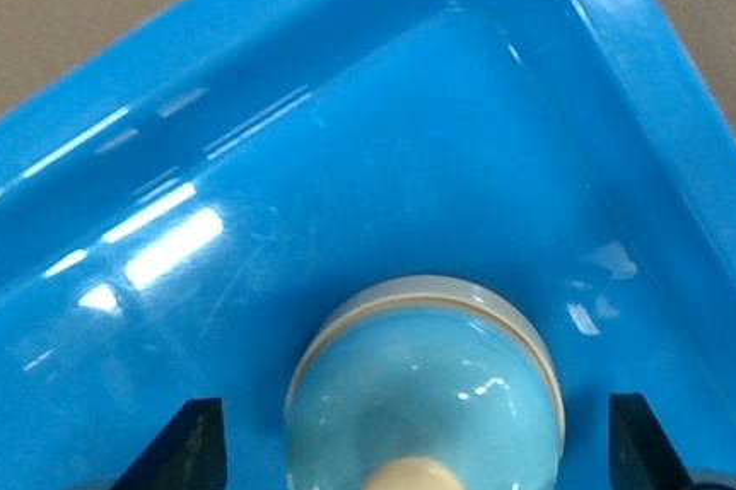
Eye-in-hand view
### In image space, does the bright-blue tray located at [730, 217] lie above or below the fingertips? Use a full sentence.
In the image, the bright-blue tray located at [730, 217] is above the fingertips.

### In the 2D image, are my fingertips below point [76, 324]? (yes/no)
Yes.

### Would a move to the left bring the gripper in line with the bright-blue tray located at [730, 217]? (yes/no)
no

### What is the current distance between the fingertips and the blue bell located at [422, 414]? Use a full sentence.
The straight-line distance between the gripper tips and the blue bell located at [422, 414] is 0.042 meters.

